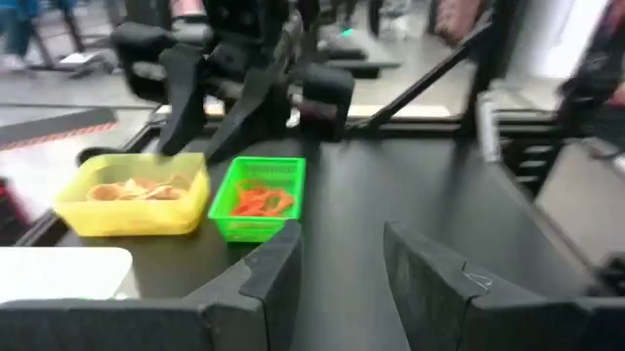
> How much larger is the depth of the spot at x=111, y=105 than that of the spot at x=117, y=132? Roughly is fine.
0.5 meters
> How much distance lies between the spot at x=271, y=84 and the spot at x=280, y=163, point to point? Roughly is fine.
0.3 meters
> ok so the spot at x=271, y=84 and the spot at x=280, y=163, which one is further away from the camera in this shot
the spot at x=280, y=163
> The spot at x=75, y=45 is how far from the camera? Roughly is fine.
4.1 meters
